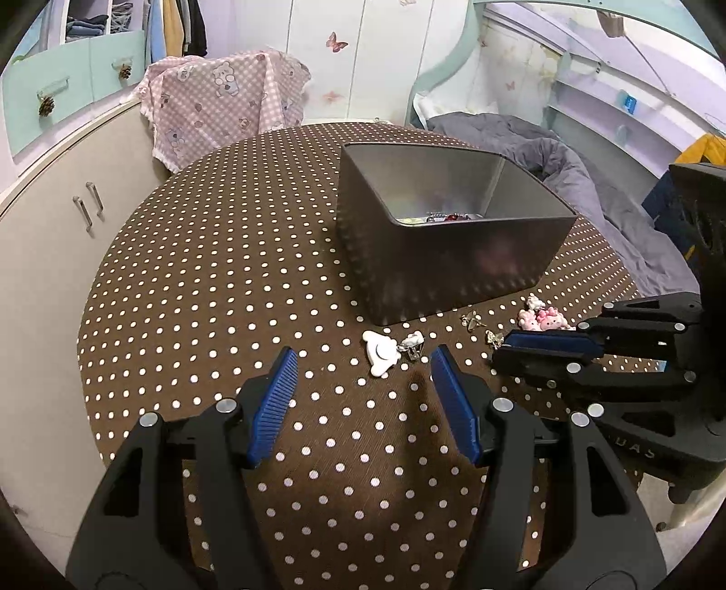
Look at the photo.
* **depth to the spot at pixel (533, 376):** 0.11 m.
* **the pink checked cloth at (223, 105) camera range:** 0.71 m.
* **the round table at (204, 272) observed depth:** 0.16 m.
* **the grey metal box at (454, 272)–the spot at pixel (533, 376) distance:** 0.07 m.
